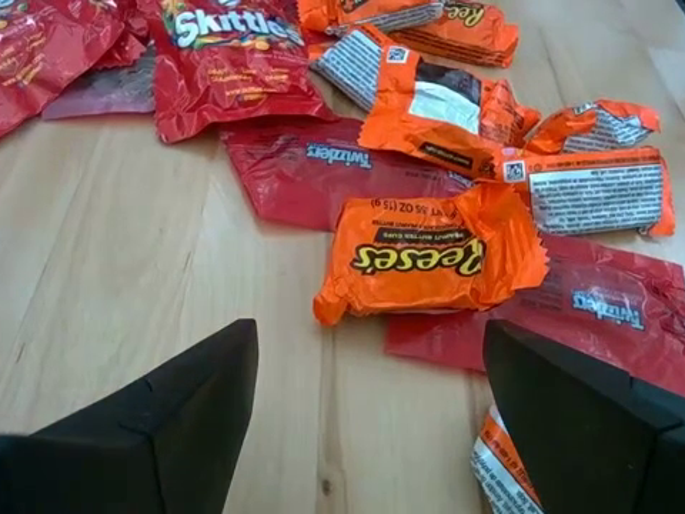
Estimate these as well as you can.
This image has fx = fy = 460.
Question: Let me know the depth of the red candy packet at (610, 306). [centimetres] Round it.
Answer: ~16 cm

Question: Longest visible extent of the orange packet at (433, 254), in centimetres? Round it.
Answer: ~6 cm

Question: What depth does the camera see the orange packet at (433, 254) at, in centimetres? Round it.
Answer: ~15 cm

